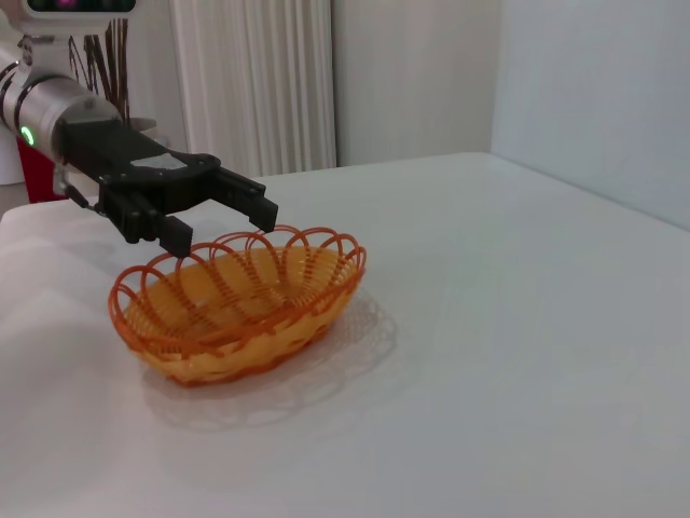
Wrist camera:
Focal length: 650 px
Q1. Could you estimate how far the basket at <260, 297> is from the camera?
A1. 46.7 cm

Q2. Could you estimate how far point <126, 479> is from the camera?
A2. 30.3 cm

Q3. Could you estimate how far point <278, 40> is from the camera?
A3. 156.5 cm

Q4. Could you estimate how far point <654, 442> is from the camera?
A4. 31.5 cm

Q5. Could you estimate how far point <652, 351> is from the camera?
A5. 39.3 cm

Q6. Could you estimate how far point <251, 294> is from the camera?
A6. 46.9 cm

